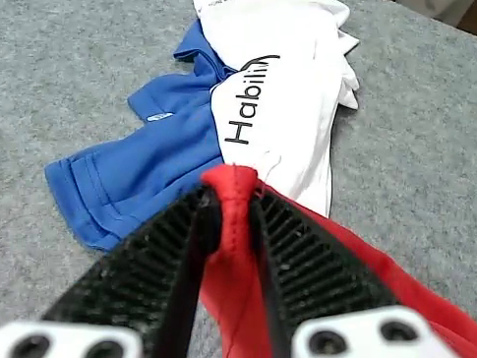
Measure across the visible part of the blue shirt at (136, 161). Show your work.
Physical size ~ 18.7 cm
Endpoints: (70, 226), (231, 70)
Size in pixels = sqrt((231 - 70)**2 + (226 - 70)**2) = 224 px
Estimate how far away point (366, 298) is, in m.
0.09
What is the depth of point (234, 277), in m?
0.13
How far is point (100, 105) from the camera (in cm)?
39.7
